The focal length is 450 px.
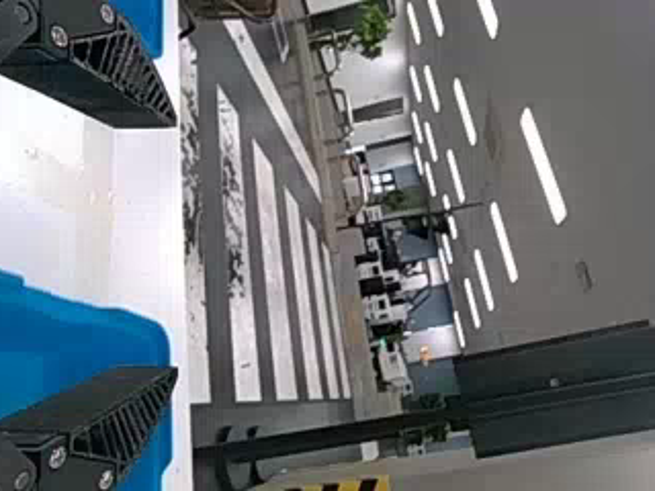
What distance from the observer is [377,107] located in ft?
25.079

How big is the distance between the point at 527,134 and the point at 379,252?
3.968m

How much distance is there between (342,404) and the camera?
5672 mm

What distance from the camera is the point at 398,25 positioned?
23.655 ft

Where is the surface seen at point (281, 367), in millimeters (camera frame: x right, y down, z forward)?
(-358, 953, 3490)

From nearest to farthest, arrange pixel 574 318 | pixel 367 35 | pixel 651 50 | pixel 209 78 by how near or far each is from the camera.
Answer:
pixel 651 50 → pixel 209 78 → pixel 574 318 → pixel 367 35

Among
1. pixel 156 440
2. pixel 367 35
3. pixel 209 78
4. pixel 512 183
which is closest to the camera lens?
pixel 156 440

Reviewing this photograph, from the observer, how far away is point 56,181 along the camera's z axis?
16.62 inches

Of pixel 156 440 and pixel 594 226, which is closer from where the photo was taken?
pixel 156 440

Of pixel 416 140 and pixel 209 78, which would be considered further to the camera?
pixel 416 140

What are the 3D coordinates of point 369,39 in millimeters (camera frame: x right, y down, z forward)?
(705, -3446, 7383)

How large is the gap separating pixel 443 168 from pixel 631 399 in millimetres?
6177

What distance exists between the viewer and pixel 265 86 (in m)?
4.828

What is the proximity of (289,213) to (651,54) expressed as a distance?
3.297 metres

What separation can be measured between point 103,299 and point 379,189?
7.464 meters

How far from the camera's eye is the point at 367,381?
6.983m

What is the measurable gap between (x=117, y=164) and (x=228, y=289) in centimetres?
228.1

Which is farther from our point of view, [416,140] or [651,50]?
[416,140]

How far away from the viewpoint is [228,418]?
240.7 centimetres

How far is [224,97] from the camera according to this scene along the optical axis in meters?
3.418

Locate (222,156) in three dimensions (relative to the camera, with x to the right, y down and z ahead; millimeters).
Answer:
(-732, -621, 3108)

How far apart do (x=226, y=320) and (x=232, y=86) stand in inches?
80.67

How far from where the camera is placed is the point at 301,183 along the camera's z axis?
587.2 centimetres
